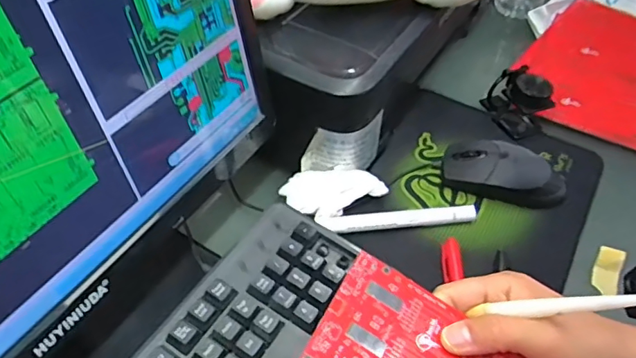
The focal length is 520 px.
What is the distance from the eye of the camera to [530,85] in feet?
1.677

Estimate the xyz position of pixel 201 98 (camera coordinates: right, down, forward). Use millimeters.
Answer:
(-81, -56, 361)

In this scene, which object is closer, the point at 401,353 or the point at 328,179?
the point at 401,353

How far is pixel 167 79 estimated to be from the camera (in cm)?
33.0

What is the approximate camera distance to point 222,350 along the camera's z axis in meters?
0.342

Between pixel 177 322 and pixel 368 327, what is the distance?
140 millimetres

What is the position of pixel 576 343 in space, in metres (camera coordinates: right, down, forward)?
(0.139, 0.089, 0.280)

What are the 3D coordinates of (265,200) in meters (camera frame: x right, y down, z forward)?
(-0.049, 0.020, 0.476)

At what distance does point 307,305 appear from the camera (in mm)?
369

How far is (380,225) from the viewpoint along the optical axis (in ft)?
1.464

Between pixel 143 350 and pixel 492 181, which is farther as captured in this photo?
pixel 492 181

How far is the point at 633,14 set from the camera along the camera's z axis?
69.2 centimetres

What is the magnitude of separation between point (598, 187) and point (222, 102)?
1.219ft

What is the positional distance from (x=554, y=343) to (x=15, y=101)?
0.988 feet

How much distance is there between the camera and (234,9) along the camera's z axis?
14.28 inches

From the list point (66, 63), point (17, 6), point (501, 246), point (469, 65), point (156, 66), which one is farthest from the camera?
point (469, 65)

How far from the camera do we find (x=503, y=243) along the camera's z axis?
1.479 feet

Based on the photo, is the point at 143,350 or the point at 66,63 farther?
the point at 143,350

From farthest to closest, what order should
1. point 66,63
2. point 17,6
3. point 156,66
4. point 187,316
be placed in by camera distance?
point 187,316
point 156,66
point 66,63
point 17,6

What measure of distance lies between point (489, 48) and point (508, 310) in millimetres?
583

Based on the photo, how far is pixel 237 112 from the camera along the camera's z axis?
400mm

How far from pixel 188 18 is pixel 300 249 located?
18.2 cm

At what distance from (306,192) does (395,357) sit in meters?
0.211
